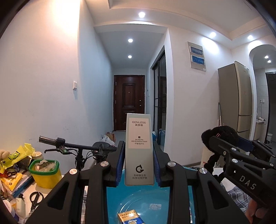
Q1. What depth does the camera see the plush seen at column 220, row 134 at?
A1. roughly 112 millimetres

Q2. In three-dimensional space, how far apart are the plush seen at column 220, row 134 and the point at column 129, row 191?
A2. roughly 313 millimetres

Q3. Range to the tall pale grey-green toner box seen at column 139, row 147?
A3. roughly 99 millimetres

Q4. Depth of the point at column 129, row 191 from the viewer?
A4. roughly 283 millimetres

Q5. Determine whether the point at column 68, row 75 is positioned farther from the camera than the blue basin seen at column 138, row 198. (Y/N)
A5. Y

